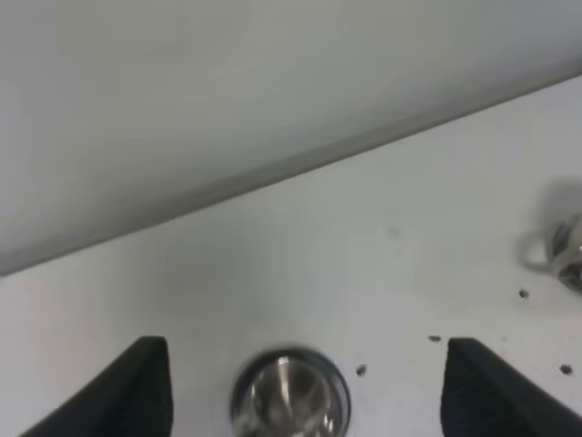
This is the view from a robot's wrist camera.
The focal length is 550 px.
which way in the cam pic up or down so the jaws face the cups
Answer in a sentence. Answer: The gripper should go down.
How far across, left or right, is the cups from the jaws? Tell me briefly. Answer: Close to 0.8 cm left.
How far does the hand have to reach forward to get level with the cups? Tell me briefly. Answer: 23.9 cm.
